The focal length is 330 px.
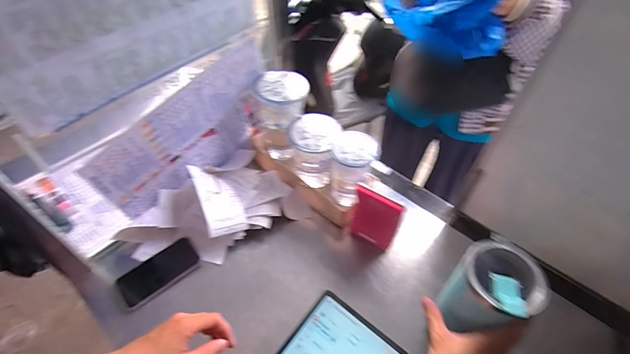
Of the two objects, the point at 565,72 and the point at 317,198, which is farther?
the point at 317,198

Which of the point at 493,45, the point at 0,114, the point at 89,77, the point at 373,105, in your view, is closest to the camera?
the point at 0,114

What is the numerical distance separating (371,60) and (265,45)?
1363mm

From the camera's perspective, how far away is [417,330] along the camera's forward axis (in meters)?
0.582

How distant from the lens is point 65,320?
4.449 feet

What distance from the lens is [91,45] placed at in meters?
0.447

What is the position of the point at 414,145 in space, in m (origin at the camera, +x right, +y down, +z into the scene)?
(0.338, -0.107, 1.133)

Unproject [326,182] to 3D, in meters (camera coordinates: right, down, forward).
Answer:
(0.027, 0.014, 0.785)

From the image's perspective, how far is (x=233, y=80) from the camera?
0.667 metres

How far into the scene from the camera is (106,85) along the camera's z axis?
493 mm

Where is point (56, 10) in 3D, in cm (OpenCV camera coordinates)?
(-30.8, -19.8, 39.8)

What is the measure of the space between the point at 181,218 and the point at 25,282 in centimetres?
126.1

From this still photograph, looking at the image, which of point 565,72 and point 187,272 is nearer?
point 565,72

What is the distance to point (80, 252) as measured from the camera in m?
0.632

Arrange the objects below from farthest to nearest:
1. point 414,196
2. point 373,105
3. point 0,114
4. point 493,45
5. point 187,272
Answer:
point 373,105, point 414,196, point 493,45, point 187,272, point 0,114

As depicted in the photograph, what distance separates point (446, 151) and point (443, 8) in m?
0.622

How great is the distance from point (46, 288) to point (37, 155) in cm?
130.8

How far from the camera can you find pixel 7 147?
439mm

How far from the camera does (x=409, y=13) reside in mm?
676

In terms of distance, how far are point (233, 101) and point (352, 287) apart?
0.450 meters

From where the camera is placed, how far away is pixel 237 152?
79.3cm

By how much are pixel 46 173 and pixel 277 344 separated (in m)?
0.638

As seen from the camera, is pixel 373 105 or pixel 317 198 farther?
pixel 373 105
